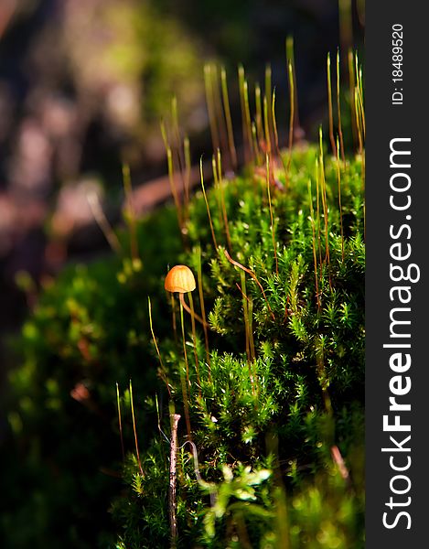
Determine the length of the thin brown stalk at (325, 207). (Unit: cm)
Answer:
3.0 cm
